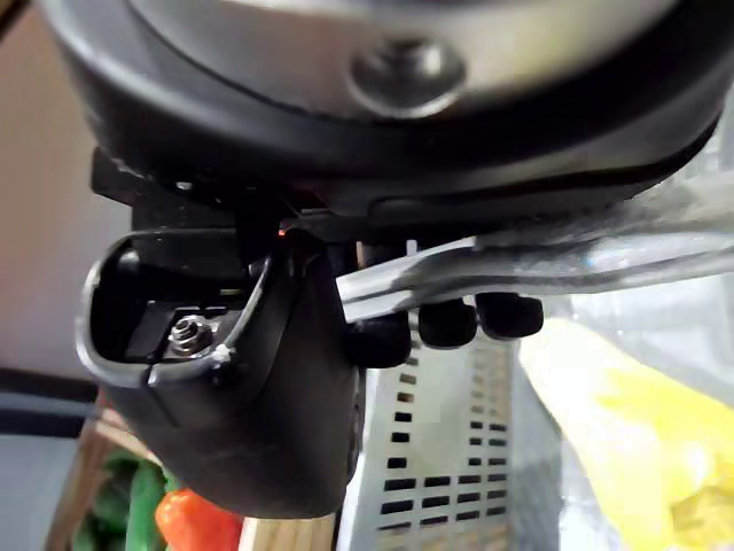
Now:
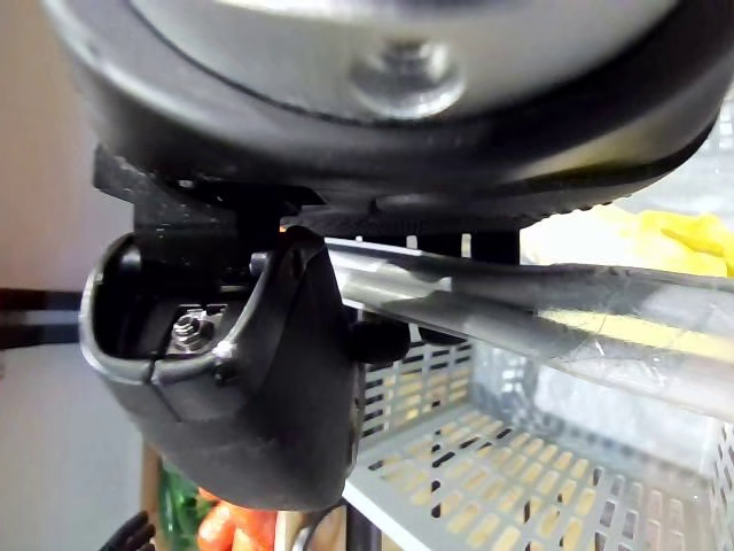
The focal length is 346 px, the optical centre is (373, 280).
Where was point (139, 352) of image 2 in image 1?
on the gripper
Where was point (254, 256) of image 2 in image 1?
moved
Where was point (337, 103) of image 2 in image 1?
moved
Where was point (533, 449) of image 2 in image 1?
out of view
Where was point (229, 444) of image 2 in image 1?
on the gripper
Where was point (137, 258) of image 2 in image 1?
on the gripper
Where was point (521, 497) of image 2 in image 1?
out of view
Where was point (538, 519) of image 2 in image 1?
out of view
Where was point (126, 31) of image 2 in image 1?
moved
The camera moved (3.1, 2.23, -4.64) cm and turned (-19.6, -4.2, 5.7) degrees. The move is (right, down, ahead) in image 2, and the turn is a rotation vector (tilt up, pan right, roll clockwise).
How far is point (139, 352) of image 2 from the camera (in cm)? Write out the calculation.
Same point in image 1: it moves with the camera, so can't triangulate
Estimated depth ~ 6.0 cm
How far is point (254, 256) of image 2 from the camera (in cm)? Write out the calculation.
Same point in image 1: it moved, so can't triangulate
Estimated depth ~ 6.3 cm
